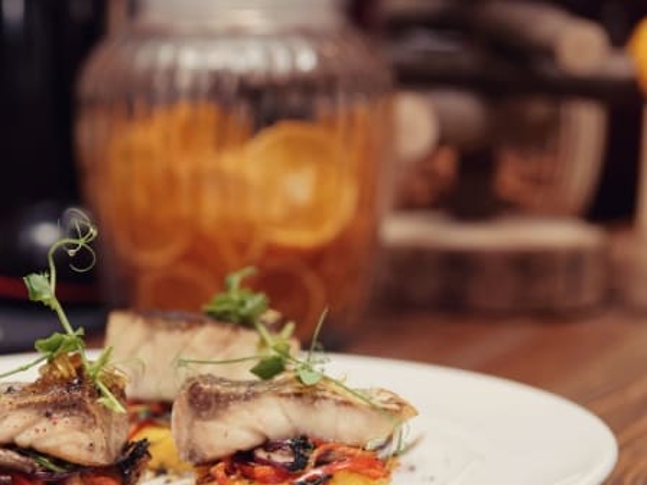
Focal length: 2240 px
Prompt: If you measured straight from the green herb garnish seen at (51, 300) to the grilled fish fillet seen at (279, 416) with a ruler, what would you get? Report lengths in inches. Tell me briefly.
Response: Around 3.2 inches, point to point.

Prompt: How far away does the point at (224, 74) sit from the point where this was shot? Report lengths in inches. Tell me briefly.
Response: Estimated at 40.3 inches.

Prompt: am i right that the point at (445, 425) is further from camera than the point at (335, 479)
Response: Yes.

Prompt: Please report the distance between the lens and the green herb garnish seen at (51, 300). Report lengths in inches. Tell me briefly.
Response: Maybe 28.4 inches.

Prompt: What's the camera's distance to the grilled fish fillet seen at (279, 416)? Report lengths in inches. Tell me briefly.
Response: Approximately 27.8 inches.

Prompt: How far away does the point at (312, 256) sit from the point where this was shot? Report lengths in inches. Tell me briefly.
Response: Estimated at 40.0 inches.

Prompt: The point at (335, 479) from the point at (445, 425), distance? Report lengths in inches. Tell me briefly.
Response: Straight line: 4.9 inches.

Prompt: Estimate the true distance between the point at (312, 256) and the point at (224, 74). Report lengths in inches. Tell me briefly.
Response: Estimated: 3.7 inches.

